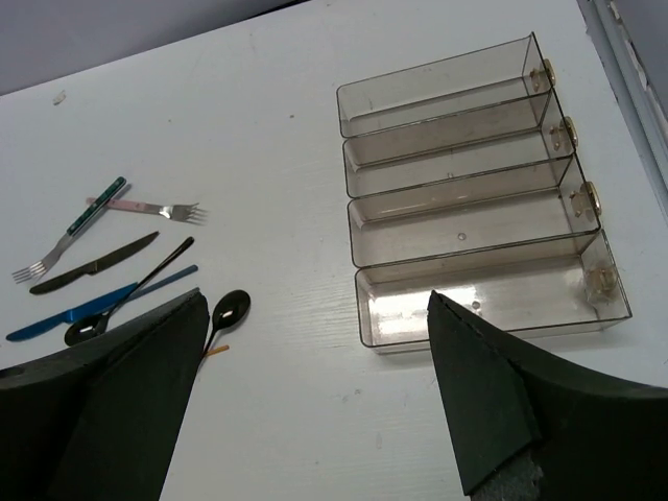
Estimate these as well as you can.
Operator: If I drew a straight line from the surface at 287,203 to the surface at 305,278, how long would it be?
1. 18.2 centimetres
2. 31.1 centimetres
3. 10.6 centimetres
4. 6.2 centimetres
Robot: 3.
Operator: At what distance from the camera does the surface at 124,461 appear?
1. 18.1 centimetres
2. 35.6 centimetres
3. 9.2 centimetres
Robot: 3.
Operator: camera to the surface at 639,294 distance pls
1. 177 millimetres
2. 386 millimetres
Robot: 2.
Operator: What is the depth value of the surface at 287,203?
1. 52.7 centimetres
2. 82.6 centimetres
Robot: 1.
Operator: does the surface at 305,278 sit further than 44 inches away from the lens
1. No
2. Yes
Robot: 1.
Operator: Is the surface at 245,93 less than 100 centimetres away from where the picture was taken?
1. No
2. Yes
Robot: 2.
